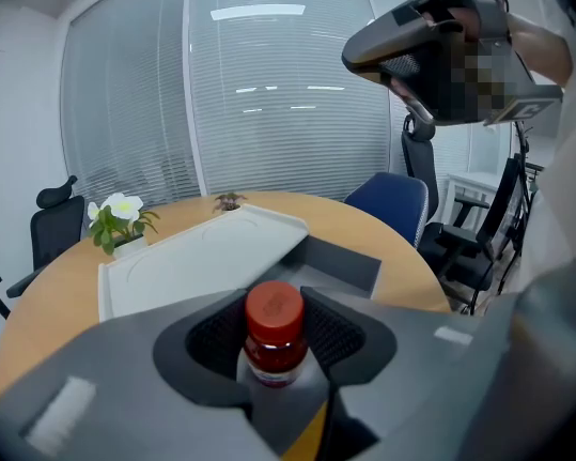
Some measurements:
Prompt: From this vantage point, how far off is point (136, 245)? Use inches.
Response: 8.6 in

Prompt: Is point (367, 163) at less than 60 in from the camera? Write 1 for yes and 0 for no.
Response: 1

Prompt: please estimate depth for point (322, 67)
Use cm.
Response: 58.0 cm

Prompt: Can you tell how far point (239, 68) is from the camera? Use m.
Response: 0.526 m

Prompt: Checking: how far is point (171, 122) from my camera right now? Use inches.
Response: 22.7 in

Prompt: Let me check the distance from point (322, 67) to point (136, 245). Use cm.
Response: 103.5 cm

